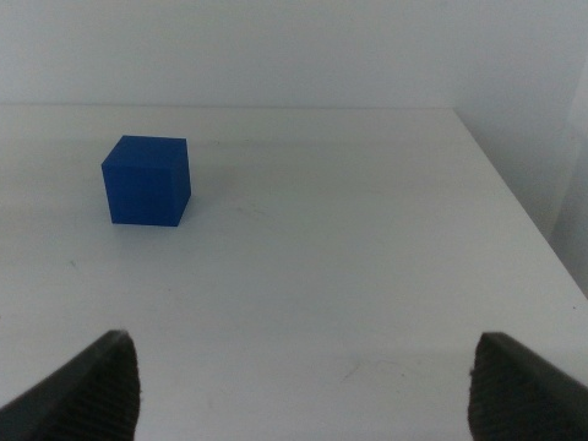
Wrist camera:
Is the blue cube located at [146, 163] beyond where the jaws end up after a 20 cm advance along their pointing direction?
Yes.

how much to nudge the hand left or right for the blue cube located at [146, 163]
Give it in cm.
left by 10

